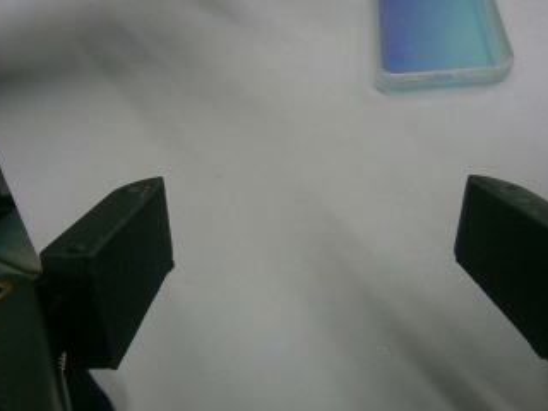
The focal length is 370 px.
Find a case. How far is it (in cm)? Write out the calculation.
Position in the image: (442, 38)
Opposite edges: (377, 46), (509, 46)
Span in pixels = 509 - 377 = 132 px
Physical span ≈ 7.6 cm
Distance from the camera = focal length · physical span / span in pixels = 370 · 7.6 / 132 = 21.3 cm
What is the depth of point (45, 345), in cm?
5.6
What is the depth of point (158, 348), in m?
0.163
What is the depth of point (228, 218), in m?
0.192
